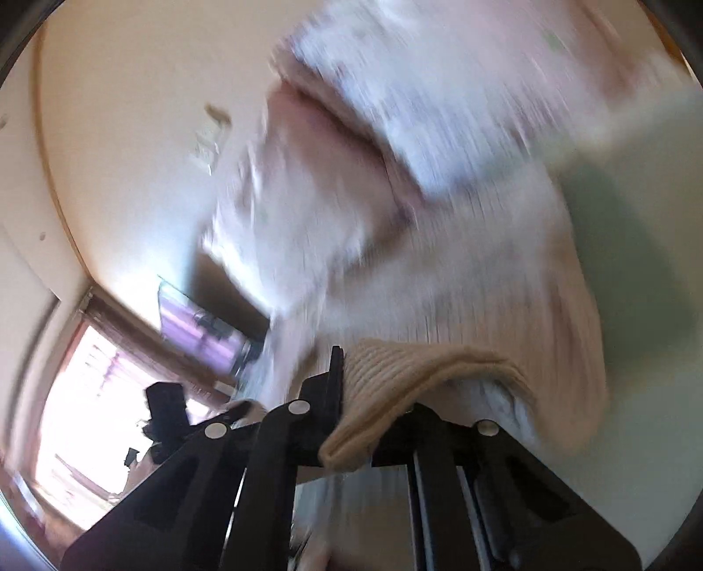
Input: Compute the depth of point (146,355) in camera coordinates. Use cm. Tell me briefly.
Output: 270 centimetres or so.
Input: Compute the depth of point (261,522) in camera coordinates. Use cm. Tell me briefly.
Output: 4 centimetres or so.
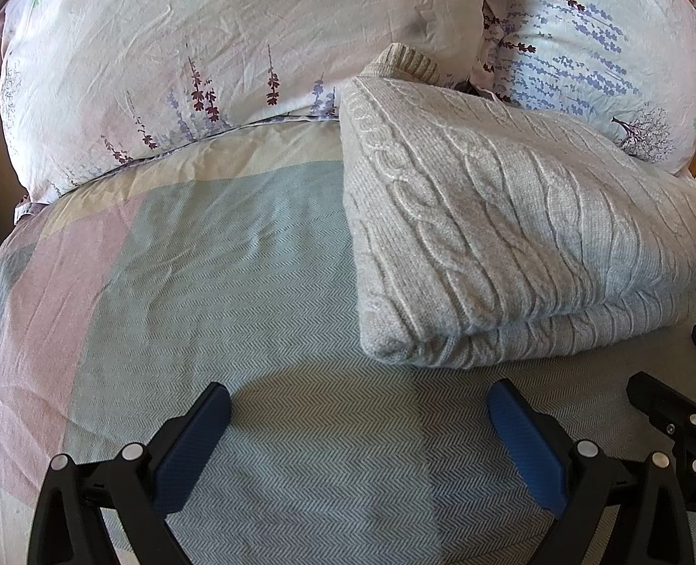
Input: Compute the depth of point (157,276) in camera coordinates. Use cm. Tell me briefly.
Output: 18 centimetres or so.
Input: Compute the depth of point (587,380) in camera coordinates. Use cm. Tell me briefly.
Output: 12 centimetres or so.
